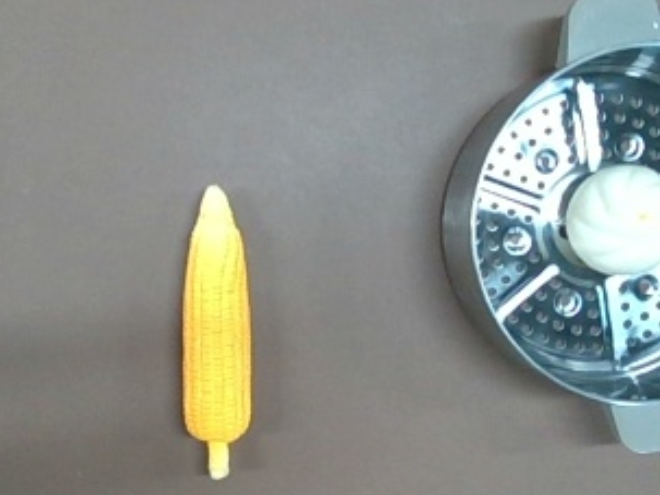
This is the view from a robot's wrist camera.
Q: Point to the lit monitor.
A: I don't see any lit monitor in this image.
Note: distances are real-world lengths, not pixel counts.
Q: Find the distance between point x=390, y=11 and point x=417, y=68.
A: The segment joining point x=390, y=11 and point x=417, y=68 has a length of 4.4 cm.
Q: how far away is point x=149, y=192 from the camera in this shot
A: The camera depth at point x=149, y=192 is 61.4 cm.
